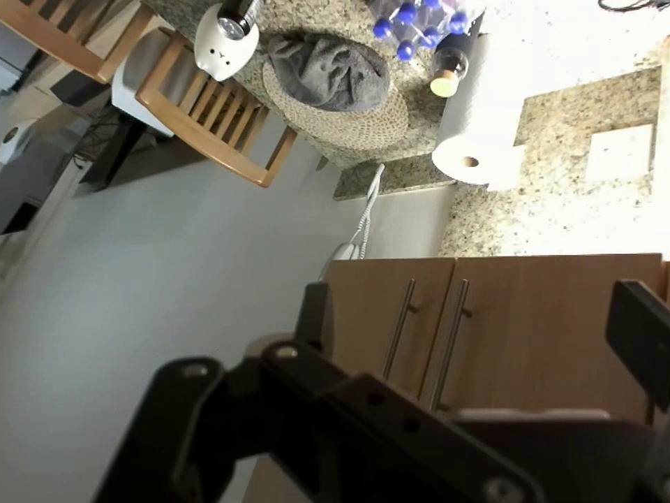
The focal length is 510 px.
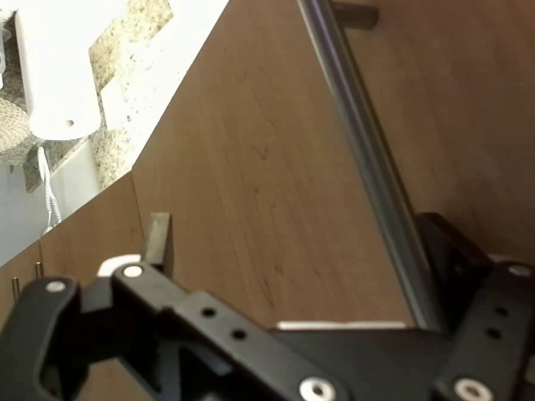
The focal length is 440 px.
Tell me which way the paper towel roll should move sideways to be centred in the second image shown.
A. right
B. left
A
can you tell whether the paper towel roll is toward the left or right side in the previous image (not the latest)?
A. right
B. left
A
